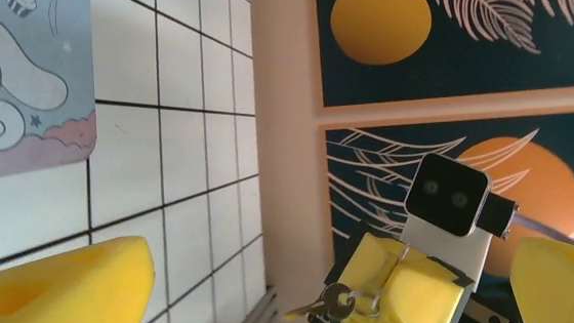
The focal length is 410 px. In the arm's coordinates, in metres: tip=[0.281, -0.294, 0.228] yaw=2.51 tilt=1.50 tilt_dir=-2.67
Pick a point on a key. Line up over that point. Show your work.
Key: pixel (329, 305)
Where the gripper would land: left of the image
Offset right in the image ~ 0.096 m
Offset up in the image ~ 0.008 m
Image right, in the arm's axes = (cos(yaw), sin(yaw)) = (cos(2.51), sin(2.51)) = (-0.807, 0.590)
Image up, in the arm's axes = (-sin(yaw), cos(yaw)) = (-0.590, -0.807)
Move = offset right * image right + offset up * image up = 0.096 * (-0.807, 0.590) + 0.008 * (-0.590, -0.807) = (-0.082, 0.050) m
Goal = tip + move = (0.281, -0.294) + (-0.082, 0.050) = (0.199, -0.244) m
Distance to move = sqrt((-0.082)**2 + 0.050**2) = 0.096 m
Lined up before moving (within 0.02 m)? 0.096 >= 0.02, so no
